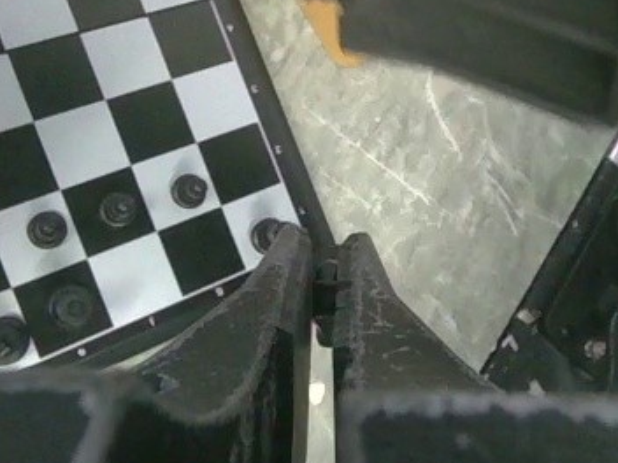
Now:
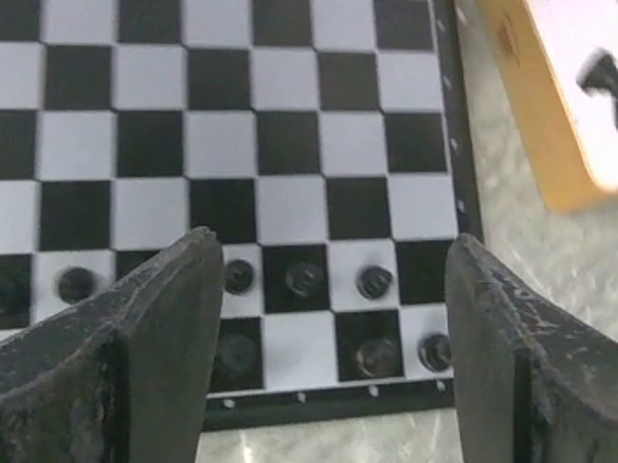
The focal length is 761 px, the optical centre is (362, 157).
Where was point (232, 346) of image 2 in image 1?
[64, 300]
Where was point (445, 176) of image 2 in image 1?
[229, 63]
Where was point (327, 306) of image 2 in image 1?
[149, 228]
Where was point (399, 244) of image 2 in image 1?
[203, 145]
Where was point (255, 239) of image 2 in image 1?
[55, 186]
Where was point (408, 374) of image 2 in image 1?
[246, 265]
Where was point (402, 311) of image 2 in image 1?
[226, 209]
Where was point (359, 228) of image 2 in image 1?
[158, 142]
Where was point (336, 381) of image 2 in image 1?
[180, 294]
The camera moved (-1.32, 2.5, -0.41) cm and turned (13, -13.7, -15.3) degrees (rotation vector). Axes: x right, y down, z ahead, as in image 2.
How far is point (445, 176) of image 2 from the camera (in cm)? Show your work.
Match in image 1: (229, 63)
Lens distortion: small
With the camera's turn undone = (229, 63) rotated by (-13, 13.7, 15.3) degrees = (417, 228)
Disparity in y = 228 − 176 = 52 px
Pixels from centre = 228 − 157 = 71 px
Depth = (focal length × move down − pixels from centre × move ahead) / disparity = (761 × 2.5 − 71 × (-0.41)) / 52 = (1902.5 − (-29.11)) / 52 = 1931.61 / 52 = 37.1 cm
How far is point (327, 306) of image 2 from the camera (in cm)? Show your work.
Match in image 1: (149, 228)
Lens distortion: small
With the camera's turn undone = (149, 228) rotated by (-13, 13.7, 15.3) degrees = (296, 365)
Disparity in y = 365 − 306 = 59 px
Pixels from centre = 365 − 157 = 208 px
Depth = (focal length × move down − pixels from centre × move ahead) / disparity = (761 × 2.5 − 208 × (-0.41)) / 59 = (1902.5 − (-85.28)) / 59 = 1987.78 / 59 = 33.7 cm
